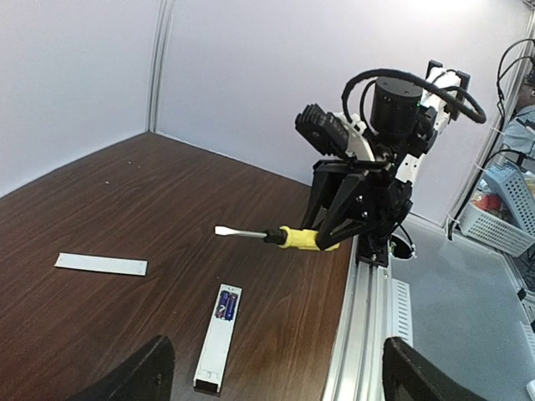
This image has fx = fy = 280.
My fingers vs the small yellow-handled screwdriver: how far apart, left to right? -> Right: 8 millimetres
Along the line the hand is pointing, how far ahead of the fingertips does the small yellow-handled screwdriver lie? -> Roughly 145 millimetres
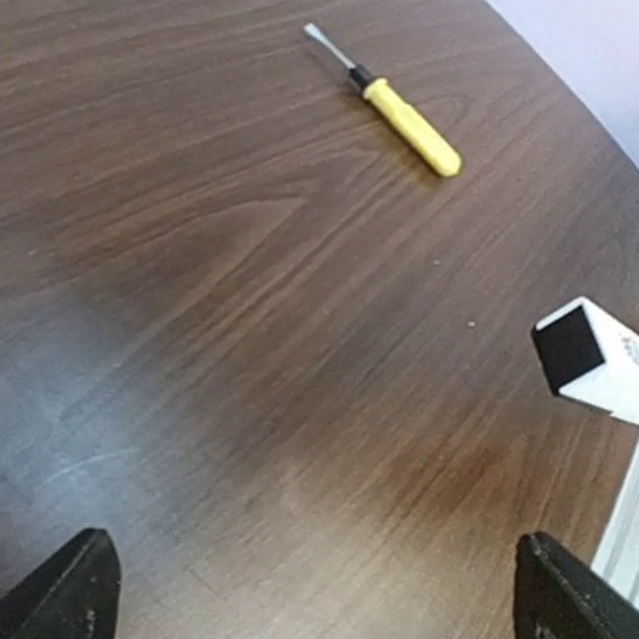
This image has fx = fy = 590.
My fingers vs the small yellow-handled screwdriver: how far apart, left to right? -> Right: 39 millimetres
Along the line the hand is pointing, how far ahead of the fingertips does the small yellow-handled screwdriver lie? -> Roughly 338 millimetres
